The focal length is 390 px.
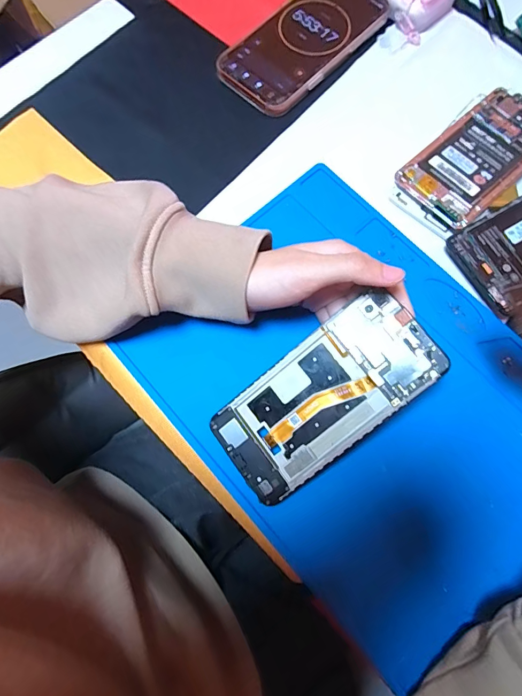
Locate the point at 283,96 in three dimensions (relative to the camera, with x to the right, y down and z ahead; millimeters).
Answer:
(20, -221, 334)

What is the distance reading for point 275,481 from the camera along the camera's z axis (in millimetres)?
262

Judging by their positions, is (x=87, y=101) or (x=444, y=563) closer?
(x=444, y=563)

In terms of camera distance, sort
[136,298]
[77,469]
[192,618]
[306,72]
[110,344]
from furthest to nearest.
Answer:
[77,469], [192,618], [306,72], [110,344], [136,298]

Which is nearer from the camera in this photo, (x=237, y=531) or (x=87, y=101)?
(x=87, y=101)

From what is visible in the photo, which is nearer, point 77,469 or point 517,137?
point 517,137

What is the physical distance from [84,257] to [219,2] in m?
0.310

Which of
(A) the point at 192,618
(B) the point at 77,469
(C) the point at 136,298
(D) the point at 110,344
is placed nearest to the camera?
(C) the point at 136,298

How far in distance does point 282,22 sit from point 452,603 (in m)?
0.488

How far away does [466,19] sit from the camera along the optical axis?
0.359 meters

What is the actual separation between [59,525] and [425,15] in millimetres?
545

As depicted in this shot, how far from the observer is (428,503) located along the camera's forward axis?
10.52 inches

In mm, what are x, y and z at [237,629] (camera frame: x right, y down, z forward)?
(-27, 324, 476)

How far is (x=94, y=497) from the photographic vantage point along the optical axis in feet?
1.546

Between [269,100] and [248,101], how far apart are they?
2.0 centimetres

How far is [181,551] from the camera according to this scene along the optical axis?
478mm

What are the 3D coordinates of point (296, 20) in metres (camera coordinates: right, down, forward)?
(0.033, -0.306, 0.350)

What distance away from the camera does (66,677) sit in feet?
0.966

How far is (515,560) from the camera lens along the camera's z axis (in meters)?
0.258

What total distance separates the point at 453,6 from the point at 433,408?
391mm

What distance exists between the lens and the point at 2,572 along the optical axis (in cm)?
29.0

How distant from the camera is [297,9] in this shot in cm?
35.7

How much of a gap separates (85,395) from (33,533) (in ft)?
0.818
